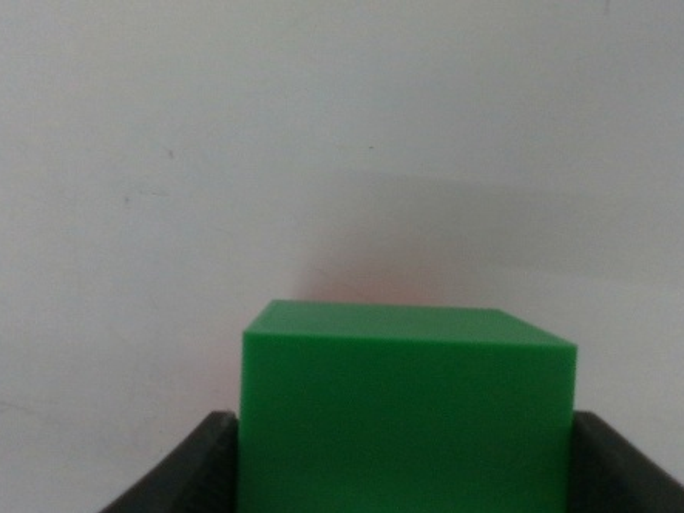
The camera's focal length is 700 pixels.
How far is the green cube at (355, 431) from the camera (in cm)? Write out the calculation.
Actual span ≈ 5.2 cm
Endpoints: (240, 427), (567, 441)
Apparent span = √((567 - 240)² + (441 - 427)²) = 327 px
Depth = focal length × actual span / apparent span = 700 × 5.2 / 327 = 11.1 cm
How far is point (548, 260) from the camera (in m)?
0.225
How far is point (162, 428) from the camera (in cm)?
22.3
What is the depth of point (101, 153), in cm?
22.2
